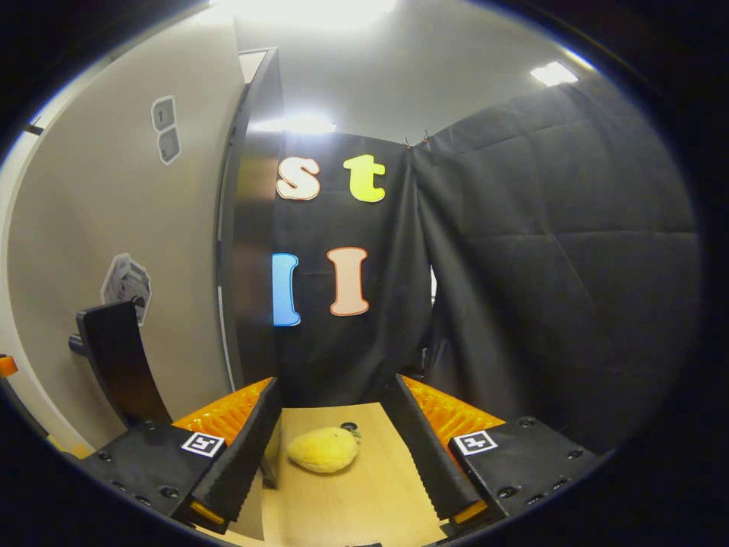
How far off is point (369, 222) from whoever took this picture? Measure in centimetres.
104.3
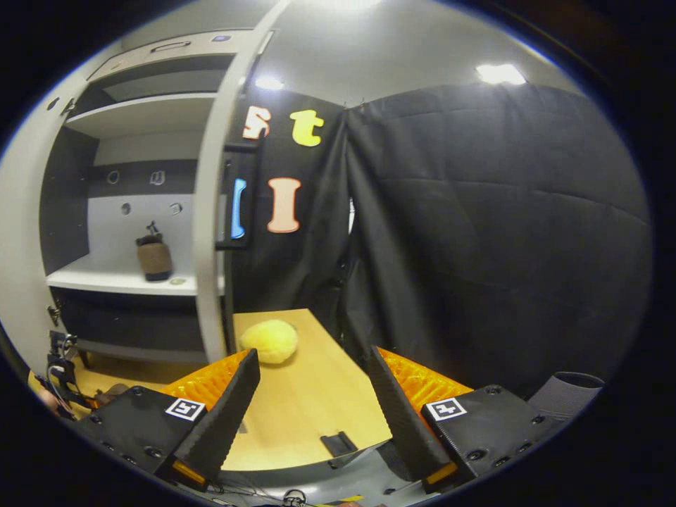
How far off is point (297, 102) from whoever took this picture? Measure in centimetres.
99.9
